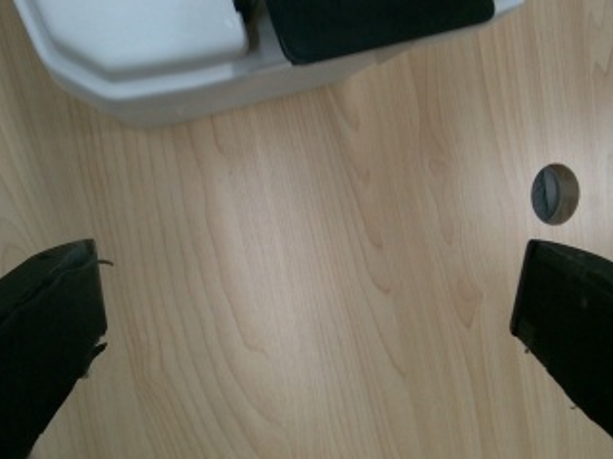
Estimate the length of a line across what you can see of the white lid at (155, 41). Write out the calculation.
Real span ≈ 5.2 cm
Opposite edges: (48, 41), (246, 41)
Span in the image = 246 - 48 = 198 px
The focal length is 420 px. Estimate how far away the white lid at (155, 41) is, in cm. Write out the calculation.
Distance from the camera = focal length * real span / span in the image = 420 * 5.2 / 198 = 11.0 cm
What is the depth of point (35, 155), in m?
0.232
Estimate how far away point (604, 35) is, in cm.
33.4
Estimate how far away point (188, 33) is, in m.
0.111
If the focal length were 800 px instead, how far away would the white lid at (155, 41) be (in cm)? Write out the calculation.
Distance from the camera = focal length * real span / span in the image = 800 * 5.2 / 198 = 21.0 cm
